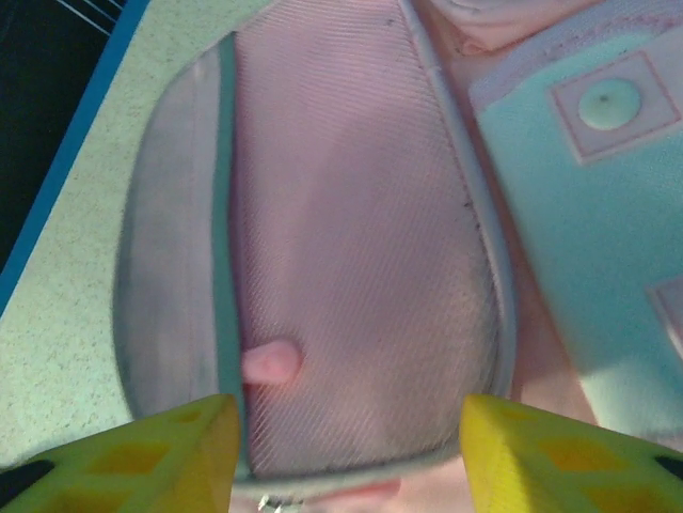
Q: Estimate depth: pixel (47, 324). Report lengths in m. Round it.
A: 0.45m
Q: Estimate depth: pixel (208, 404). Report lengths in m. Round it.
A: 0.08m
Q: Find the depth of pixel (108, 450). Report lengths in m. Round it.
A: 0.07m
